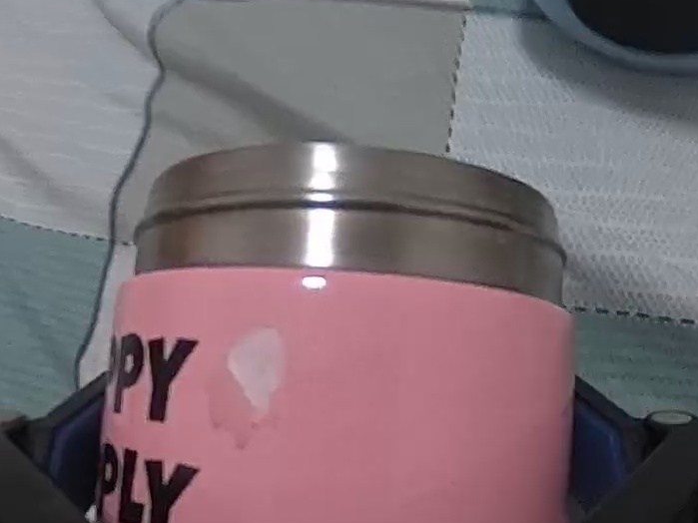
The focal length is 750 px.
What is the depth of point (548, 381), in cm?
9.5
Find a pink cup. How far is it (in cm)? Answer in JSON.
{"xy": [344, 348], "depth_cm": 8.4}
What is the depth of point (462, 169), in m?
0.095
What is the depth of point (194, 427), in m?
0.086
